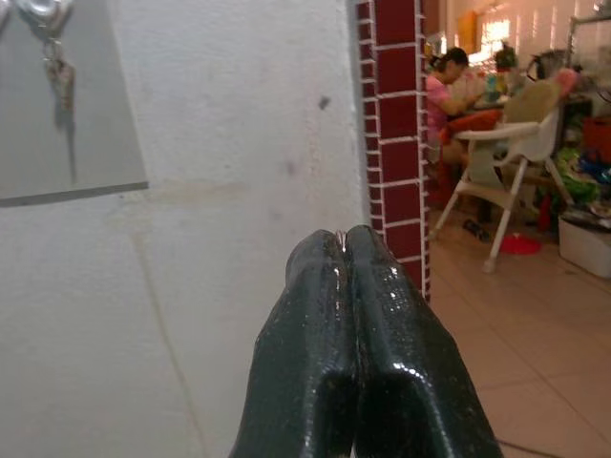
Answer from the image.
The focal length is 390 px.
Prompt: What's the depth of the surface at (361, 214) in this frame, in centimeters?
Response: about 49.7 cm

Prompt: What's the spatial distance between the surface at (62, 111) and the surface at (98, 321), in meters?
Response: about 0.271 m

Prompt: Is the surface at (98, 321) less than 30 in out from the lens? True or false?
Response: true

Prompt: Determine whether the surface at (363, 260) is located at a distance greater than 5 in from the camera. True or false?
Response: false

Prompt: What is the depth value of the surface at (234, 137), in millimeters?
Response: about 457 mm

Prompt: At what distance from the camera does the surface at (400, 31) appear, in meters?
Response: about 0.408 m

